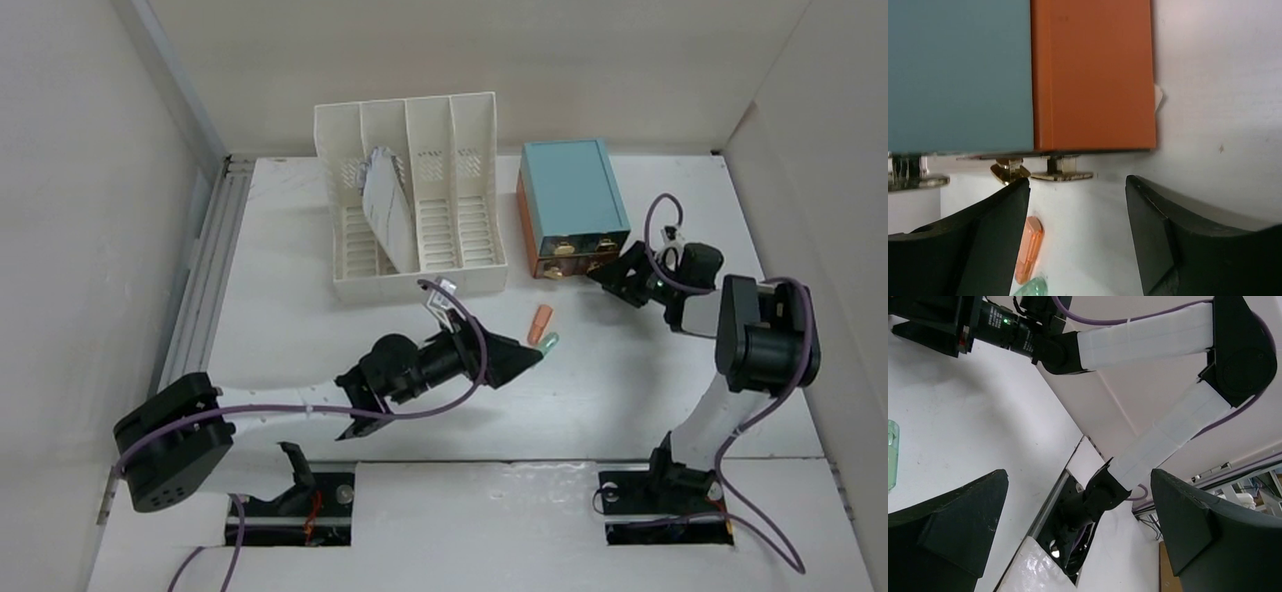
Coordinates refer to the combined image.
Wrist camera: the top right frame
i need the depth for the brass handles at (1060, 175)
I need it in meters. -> Roughly 0.145m from the viewpoint.
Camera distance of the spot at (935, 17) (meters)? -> Depth: 0.072m.
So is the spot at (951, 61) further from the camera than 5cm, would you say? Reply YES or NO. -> YES.
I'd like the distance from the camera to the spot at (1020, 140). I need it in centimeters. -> Estimated at 8.6cm.
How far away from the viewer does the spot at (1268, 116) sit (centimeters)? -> 9.6cm.
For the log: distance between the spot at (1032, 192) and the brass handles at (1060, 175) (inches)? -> The distance is about 4.9in.
